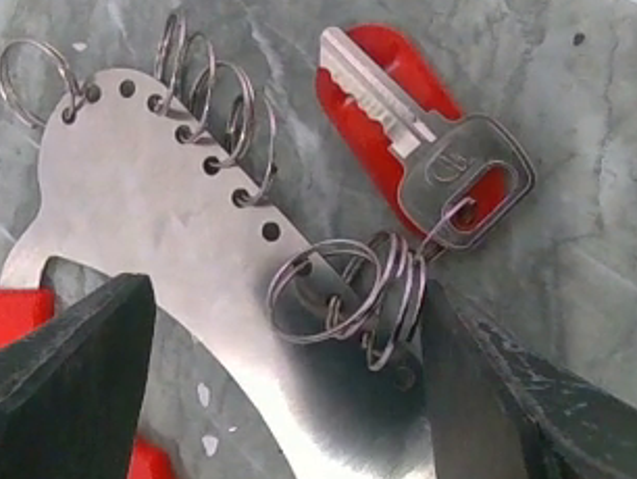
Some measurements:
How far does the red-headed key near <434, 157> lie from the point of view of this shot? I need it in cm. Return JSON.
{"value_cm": 15.5}
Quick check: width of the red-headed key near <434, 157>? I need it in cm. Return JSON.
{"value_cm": 2.2}
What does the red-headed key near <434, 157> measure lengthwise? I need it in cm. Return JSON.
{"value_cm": 5.1}
